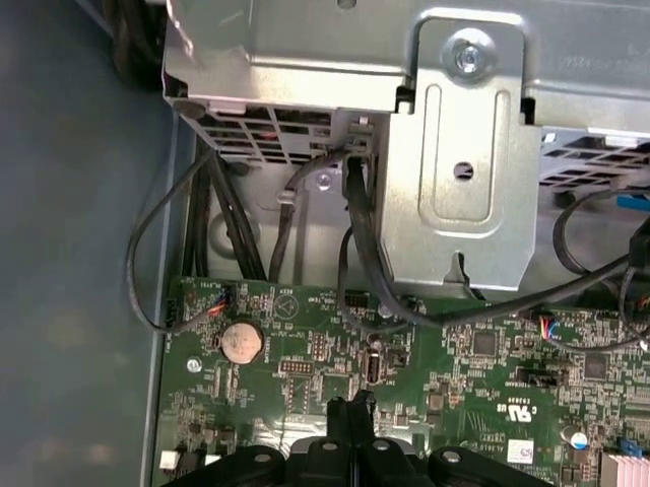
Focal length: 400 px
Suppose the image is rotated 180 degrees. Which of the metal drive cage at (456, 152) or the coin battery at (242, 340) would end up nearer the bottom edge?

The metal drive cage.

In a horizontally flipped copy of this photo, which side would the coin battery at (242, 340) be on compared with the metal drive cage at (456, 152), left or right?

Right.

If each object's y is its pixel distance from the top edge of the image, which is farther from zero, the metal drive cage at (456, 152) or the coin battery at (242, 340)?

The coin battery.

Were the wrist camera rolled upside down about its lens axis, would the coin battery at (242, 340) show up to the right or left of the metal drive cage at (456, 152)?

Right.

